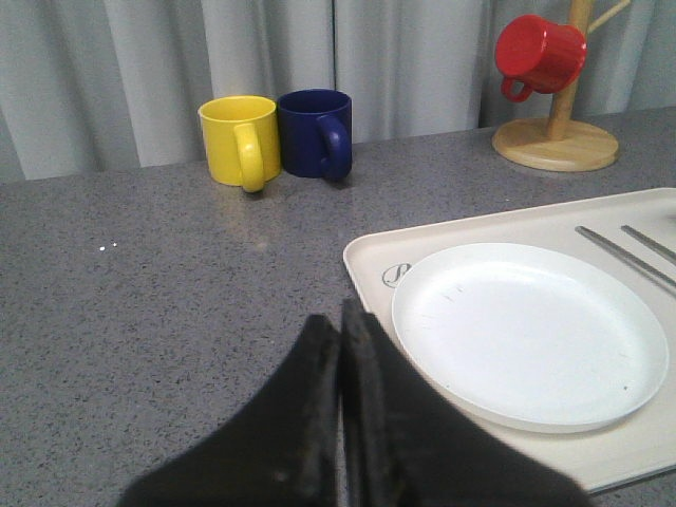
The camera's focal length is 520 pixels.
Which one's nearer, the spot at pixel 184,142 or the spot at pixel 392,333?
spot at pixel 392,333
Which one's nearer, the spot at pixel 642,341 or the spot at pixel 50,259?
spot at pixel 642,341
Which one's nearer, the spot at pixel 452,289 or the spot at pixel 511,235?
spot at pixel 452,289
Give the 3D distance separating the spot at pixel 392,333 and the spot at pixel 511,235. Report lengths in millimeters. No need to be exact. Digits only.
179
